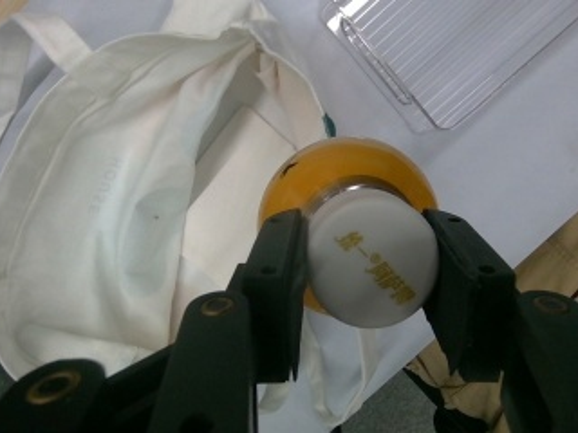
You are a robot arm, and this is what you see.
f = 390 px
Operator: Guess how far the spot at pixel <259, 202> is from the lens.
Robot: 38.6 centimetres
Operator: From the camera, how far is the spot at pixel <474, 71>?
Robot: 35.2 centimetres
Operator: Looking at this photo, what's the depth of the spot at pixel <129, 105>?
Robot: 32.0 centimetres
Operator: Estimate the distance from the camera to the spot at pixel <486, 55>.
Robot: 34.9 centimetres
